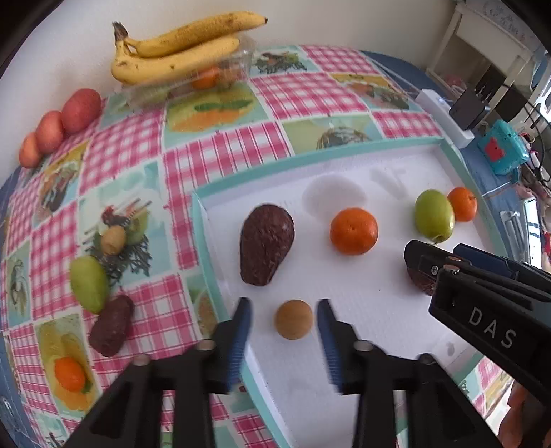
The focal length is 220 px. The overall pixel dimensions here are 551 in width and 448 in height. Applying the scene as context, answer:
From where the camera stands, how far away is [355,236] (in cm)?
14.5

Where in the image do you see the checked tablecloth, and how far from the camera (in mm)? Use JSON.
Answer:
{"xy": [220, 152], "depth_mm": 201}

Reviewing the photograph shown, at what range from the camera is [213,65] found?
0.211 meters

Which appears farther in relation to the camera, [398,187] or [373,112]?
[373,112]

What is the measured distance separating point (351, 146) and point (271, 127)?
85mm

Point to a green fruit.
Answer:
[88, 282]

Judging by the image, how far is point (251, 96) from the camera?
239 millimetres

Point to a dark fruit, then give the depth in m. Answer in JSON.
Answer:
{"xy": [111, 324], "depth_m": 0.118}

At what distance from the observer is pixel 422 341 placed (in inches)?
5.46

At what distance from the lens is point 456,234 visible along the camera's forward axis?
18.0cm

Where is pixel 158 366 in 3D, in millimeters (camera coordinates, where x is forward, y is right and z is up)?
(62, -46, -53)

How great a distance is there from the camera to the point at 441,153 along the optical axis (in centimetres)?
21.3

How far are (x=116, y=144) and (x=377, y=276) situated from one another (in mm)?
322

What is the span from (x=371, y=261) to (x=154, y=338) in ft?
0.614

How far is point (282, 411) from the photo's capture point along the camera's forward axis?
0.118m

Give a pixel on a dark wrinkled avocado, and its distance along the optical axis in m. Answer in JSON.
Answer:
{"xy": [266, 245], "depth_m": 0.140}

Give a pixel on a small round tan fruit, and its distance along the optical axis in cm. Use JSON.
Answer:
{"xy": [293, 319], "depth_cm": 12.8}

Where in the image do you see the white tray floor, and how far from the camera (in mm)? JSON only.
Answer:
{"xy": [367, 298], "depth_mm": 154}

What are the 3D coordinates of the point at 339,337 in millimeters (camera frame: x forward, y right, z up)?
(80, 27, -47)

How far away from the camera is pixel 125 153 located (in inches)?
7.97

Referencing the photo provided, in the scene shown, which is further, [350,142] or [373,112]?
[373,112]

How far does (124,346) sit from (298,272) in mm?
162

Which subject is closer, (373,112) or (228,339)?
(228,339)
